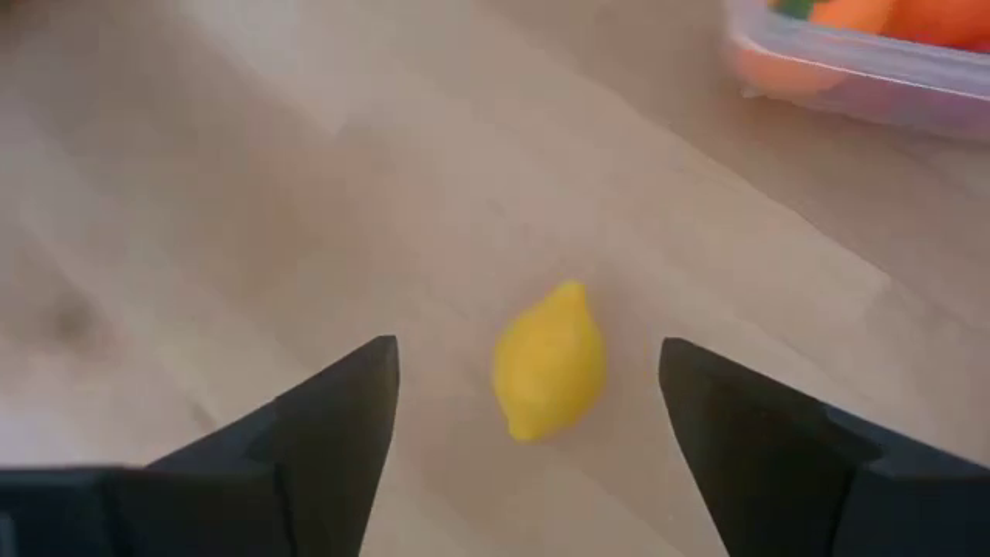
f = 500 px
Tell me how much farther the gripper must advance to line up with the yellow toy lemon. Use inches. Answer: Approximately 2.5 inches
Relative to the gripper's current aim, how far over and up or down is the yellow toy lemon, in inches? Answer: Right: 0.4 inches / down: 1.8 inches
